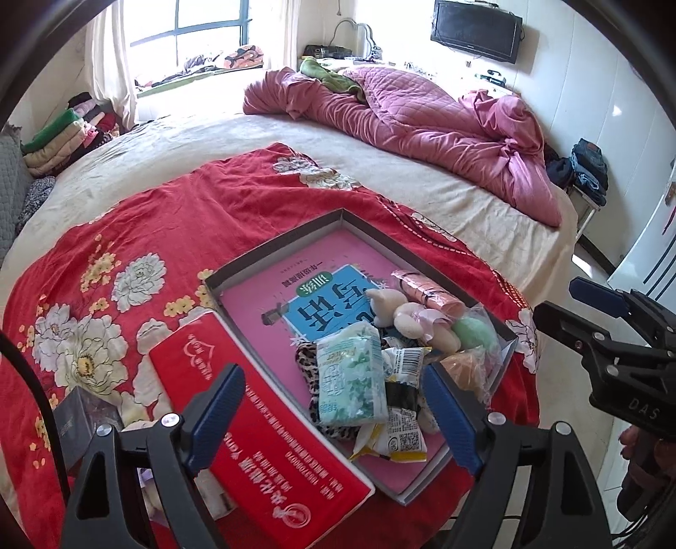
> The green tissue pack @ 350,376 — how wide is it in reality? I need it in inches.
2.1 inches
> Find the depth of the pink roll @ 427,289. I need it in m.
0.256 metres
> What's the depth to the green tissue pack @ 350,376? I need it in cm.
18.1 centimetres
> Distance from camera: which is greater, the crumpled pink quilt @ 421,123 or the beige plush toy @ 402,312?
the crumpled pink quilt
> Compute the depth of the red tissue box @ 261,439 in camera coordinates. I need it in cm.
13.6 centimetres
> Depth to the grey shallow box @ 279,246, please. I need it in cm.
32.9 centimetres
